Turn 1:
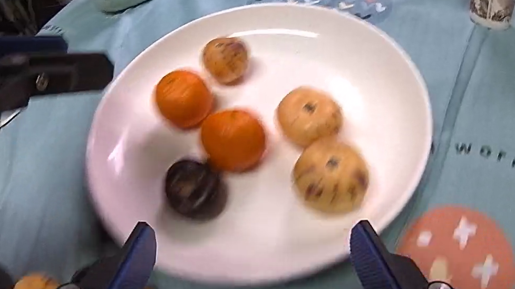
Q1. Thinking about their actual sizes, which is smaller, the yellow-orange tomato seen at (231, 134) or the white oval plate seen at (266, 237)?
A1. the yellow-orange tomato

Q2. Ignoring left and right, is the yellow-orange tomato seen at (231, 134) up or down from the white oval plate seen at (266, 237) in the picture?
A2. up

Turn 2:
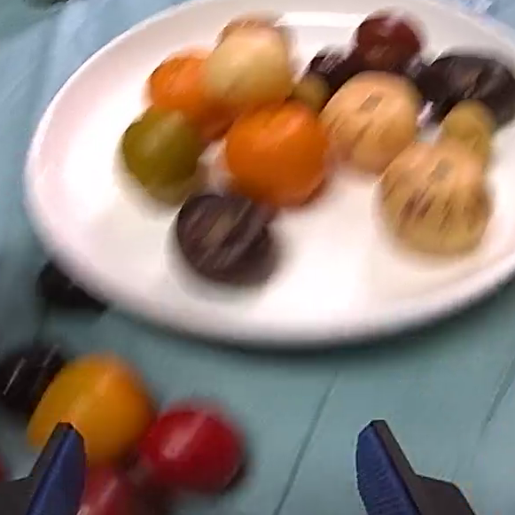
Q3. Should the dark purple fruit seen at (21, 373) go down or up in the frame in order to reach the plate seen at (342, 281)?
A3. up

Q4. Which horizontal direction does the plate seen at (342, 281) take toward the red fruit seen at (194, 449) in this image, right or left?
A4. left

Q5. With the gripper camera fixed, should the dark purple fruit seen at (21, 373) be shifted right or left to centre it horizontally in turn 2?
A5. right

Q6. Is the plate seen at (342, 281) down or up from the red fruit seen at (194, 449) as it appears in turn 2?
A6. up

